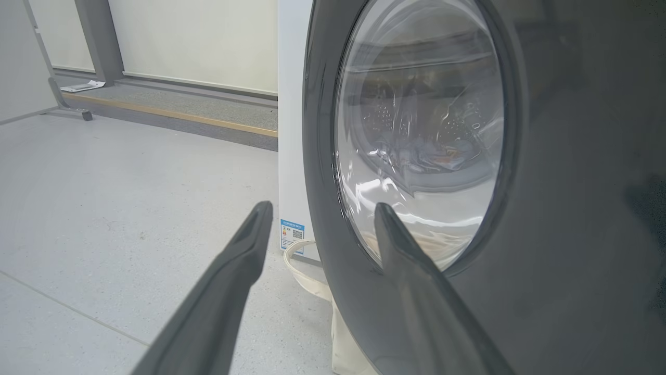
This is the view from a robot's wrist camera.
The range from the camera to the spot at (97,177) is 3.5 feet.
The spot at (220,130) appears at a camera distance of 4.7 feet.
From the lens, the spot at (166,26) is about 4.9 feet away.
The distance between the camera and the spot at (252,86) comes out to 5.3 feet.
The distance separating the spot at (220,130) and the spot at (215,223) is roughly 2.4 feet.
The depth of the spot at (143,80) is 5.8 feet.
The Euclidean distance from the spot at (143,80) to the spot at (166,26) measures 1.6 feet.
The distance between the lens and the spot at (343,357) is 1.6 feet.
